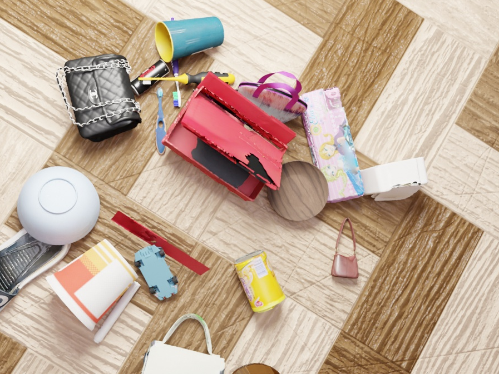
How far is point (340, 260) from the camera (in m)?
1.01
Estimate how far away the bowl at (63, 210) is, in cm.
92.8
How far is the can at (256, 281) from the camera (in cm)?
97.2
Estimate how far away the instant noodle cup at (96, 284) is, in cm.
92.1
